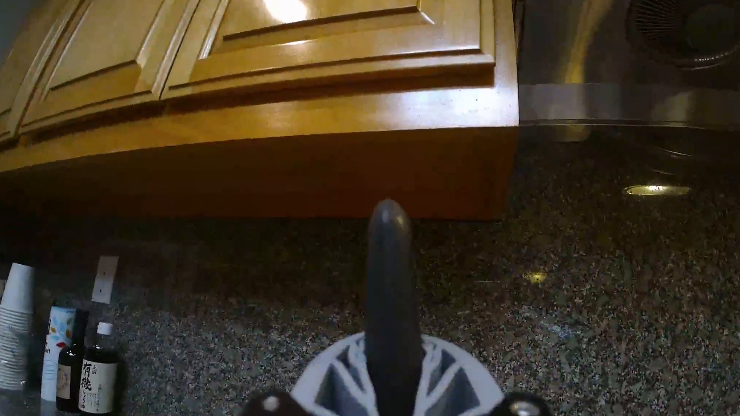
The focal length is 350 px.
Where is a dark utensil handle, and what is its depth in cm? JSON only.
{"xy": [390, 282], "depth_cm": 10.6}
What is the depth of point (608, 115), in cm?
53.9
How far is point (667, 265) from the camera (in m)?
0.506
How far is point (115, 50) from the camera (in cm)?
48.3
